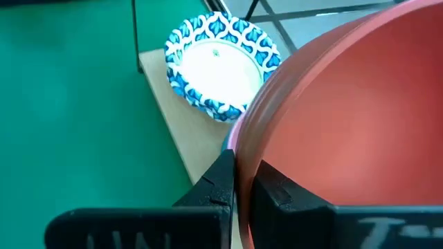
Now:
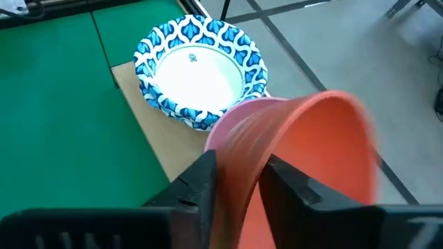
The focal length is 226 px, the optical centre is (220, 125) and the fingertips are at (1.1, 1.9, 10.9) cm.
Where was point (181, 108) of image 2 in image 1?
[206, 98]
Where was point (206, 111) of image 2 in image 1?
[228, 104]
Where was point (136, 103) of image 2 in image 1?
[159, 90]
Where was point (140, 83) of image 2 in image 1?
[168, 70]
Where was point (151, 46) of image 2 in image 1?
[180, 37]
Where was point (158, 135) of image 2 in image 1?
[179, 121]
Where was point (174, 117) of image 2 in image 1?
[198, 106]
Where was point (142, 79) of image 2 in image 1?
[172, 68]
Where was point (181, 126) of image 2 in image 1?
[201, 116]
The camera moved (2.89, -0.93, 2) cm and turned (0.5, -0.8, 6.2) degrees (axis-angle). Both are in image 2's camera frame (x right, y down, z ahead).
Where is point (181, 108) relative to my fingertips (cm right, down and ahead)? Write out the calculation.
Match in image 1: (206, 98)
Lens distortion: small
With the camera's turn undone = (206, 98) rotated by (-0.5, 0.8, -6.2) degrees = (206, 102)
Parallax in x = 206 - 181 = 25 px
Pixels from centre = 206 - 220 = -14 px
Depth = (focal length * move right - pixels from centre * move ahead) / parallax = (226 * 2.89 - (-14) * 2) / 25 = (653.14 - (-28)) / 25 = 681.14 / 25 = 27.2 cm
Right of the camera = (x - centre x) * depth / focal length = (181 - 220) * 27.2 / 226 = -4.7 cm
Down from the camera = (y - centre y) * depth / focal length = (108 - 125) * 27.2 / 226 = -2.0 cm
From the fingertips = (right, down, depth) - fingertips = (-4.7, -2.0, 27.2) - (1.1, 1.9, 10.9) = (-5.8, -3.9, 16.3) cm
Is that point where the fingertips would close? no
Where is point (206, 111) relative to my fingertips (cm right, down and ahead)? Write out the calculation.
Match in image 1: (228, 104)
Lens distortion: small
With the camera's turn undone = (228, 104) rotated by (-0.5, 0.8, -6.2) degrees = (229, 105)
Parallax in x = 229 - 206 = 23 px
Pixels from centre = 229 - 220 = 9 px
Depth = (focal length * move right - pixels from centre * move ahead) / parallax = (226 * 2.89 - 9 * 2) / 23 = (653.14 - 18) / 23 = 635.14 / 23 = 27.6 cm
Right of the camera = (x - centre x) * depth / focal length = (206 - 220) * 27.6 / 226 = -1.7 cm
Down from the camera = (y - centre y) * depth / focal length = (111 - 125) * 27.6 / 226 = -1.7 cm
From the fingertips = (right, down, depth) - fingertips = (-1.7, -1.7, 27.6) - (1.1, 1.9, 10.9) = (-2.8, -3.6, 16.7) cm
Is that point where the fingertips would close? no
